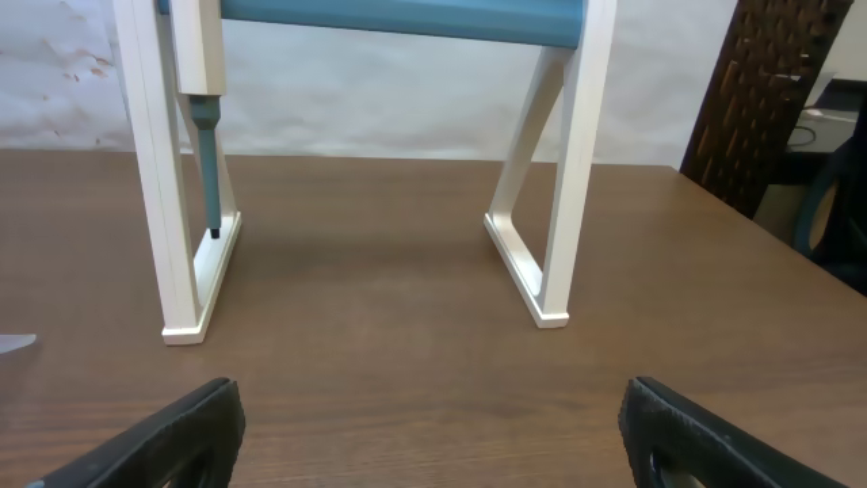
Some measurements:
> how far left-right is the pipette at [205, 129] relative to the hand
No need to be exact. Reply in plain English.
The side offset from the fingertips to the pipette at [205, 129] works out to 0.14 metres to the left.
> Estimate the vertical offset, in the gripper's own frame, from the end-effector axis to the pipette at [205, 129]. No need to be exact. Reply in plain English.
In gripper coordinates, the vertical delta from the gripper's pointing axis to the pipette at [205, 129] is 0.01 metres up.
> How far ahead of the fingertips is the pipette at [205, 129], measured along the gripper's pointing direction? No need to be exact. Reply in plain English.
The fingertips would draw level with the pipette at [205, 129] after a forward move of 0.19 metres.
